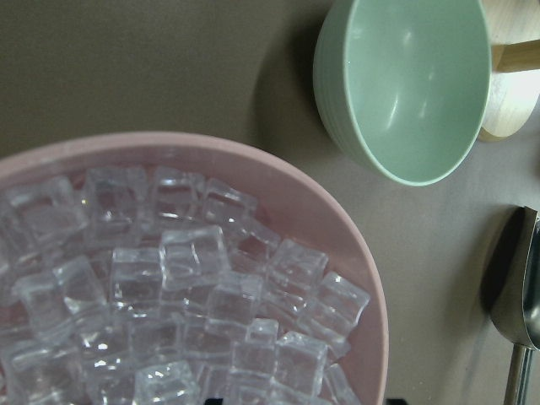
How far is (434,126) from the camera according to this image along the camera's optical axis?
27.1cm

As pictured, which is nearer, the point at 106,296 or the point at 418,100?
the point at 106,296

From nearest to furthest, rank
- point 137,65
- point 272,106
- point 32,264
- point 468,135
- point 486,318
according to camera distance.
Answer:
point 32,264
point 137,65
point 272,106
point 468,135
point 486,318

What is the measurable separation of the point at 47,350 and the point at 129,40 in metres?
0.14

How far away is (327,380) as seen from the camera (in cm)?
18.0

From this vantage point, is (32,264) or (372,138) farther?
(372,138)

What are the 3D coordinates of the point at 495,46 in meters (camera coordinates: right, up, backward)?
(0.200, 0.137, -0.346)

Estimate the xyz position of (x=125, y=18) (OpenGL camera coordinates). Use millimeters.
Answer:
(-69, 87, -185)

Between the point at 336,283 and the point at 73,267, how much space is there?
0.11m

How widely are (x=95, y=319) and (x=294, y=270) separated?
0.274 feet

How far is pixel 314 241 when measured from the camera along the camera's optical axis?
0.566 ft

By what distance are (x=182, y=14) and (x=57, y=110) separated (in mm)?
78

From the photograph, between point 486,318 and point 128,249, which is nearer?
point 128,249

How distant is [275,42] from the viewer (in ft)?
0.76

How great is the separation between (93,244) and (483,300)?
15.79 inches

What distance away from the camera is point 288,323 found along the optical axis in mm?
174

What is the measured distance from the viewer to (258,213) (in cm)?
17.7

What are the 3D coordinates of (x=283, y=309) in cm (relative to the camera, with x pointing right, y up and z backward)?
(0.6, -4.8, -17.4)

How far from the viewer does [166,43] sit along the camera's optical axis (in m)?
0.20

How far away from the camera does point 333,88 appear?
198 millimetres

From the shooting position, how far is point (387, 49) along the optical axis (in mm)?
272

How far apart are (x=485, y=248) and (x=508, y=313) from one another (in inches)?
2.56

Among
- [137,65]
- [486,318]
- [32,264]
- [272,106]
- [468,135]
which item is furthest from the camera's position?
[486,318]
